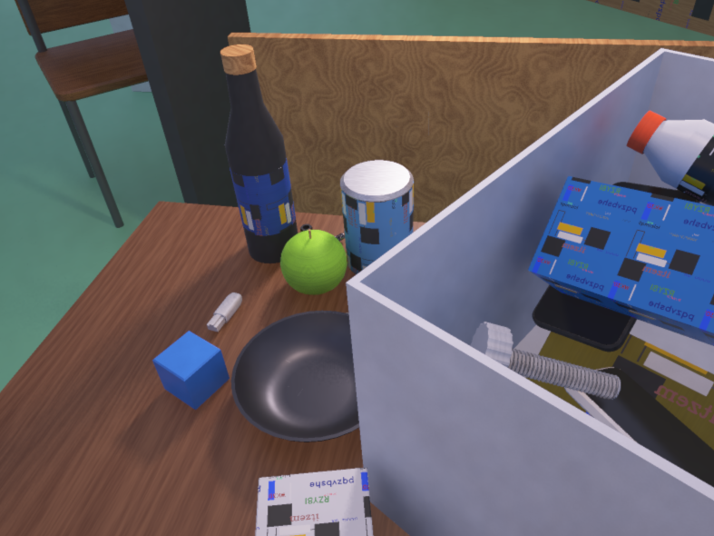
- What is the distance between the camera and the point at (190, 76) in mm? Roughly is fine.
= 1557
- Distance between the bottle @ (683, 154) and the block @ (191, 369) please
Use mm. Roughly is fine.
= 416
- what is the distance from camera to the plug @ (225, 312) minus the distance to the bottle @ (683, 154)
Use mm. Roughly is fine.
= 178
- Which is the closer of the two, the bolt @ (541, 366) or the block @ (191, 369)?
= bolt
- Tell me: the point at (346, 178) or the point at (259, 471), which is nearer the camera?
= point at (259, 471)
- Can you tell how far the point at (212, 262) is from the camera in mm? Roughly is fine.
= 675
- Out of the point at (579, 350) and the point at (584, 373), which one is the farther away?
= point at (579, 350)
